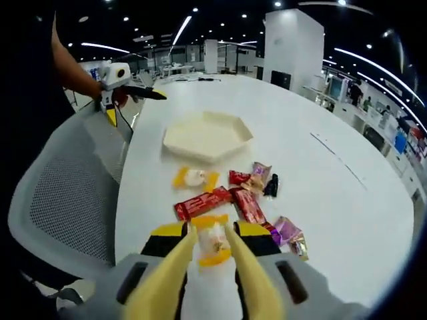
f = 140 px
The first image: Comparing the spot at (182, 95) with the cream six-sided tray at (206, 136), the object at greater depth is the spot at (182, 95).
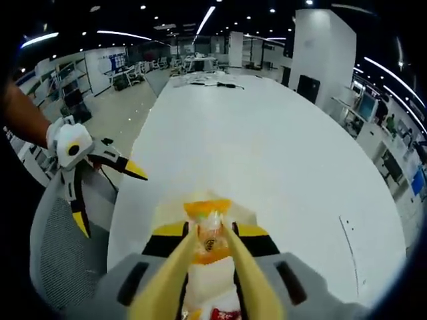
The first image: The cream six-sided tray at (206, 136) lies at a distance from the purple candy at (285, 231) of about 11 inches.
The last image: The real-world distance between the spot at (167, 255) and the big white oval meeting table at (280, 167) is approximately 15 inches.
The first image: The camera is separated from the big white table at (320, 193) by 9 inches.
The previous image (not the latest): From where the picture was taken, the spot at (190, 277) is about 5 inches away.
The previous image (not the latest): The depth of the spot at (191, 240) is 3 inches.
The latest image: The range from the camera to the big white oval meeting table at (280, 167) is 15 inches.
